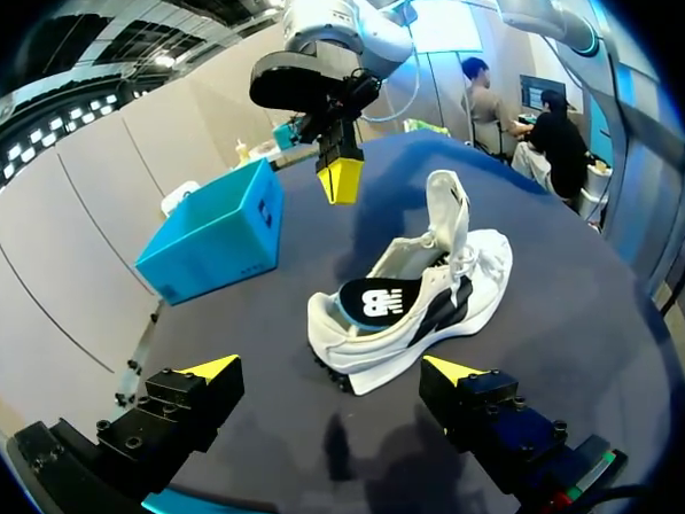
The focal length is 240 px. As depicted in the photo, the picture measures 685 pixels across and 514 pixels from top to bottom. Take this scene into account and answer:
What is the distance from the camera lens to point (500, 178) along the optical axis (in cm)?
48.9

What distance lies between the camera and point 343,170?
0.198 meters

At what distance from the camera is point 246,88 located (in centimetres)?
183.9

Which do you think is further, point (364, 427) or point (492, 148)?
point (492, 148)

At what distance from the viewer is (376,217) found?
49.1 cm

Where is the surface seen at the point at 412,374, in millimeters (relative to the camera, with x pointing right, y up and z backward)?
(80, -130, -241)

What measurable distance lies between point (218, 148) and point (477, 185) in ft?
8.719

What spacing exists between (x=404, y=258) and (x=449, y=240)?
0.175 ft

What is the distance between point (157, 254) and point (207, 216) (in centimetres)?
38.4

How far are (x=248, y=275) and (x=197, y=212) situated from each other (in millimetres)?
429

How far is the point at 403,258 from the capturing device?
0.259m

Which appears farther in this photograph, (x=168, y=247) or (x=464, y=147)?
(x=464, y=147)

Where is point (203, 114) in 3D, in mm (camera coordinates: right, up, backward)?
(-1475, 1577, -1980)

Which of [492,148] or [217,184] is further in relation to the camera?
[492,148]

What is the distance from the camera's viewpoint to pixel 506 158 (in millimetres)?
1542

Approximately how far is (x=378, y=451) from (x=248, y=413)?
16.9cm

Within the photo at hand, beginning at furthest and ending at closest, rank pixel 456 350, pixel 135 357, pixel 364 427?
pixel 135 357 > pixel 456 350 > pixel 364 427

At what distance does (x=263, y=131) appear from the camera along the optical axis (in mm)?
2147

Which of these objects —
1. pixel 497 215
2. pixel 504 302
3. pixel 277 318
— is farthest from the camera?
pixel 497 215

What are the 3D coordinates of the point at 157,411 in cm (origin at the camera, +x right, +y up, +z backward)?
(-5.4, -4.5, -4.4)

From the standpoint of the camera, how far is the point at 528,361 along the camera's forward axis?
0.653 ft

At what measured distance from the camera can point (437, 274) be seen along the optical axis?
0.212m

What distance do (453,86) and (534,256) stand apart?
85.00 inches
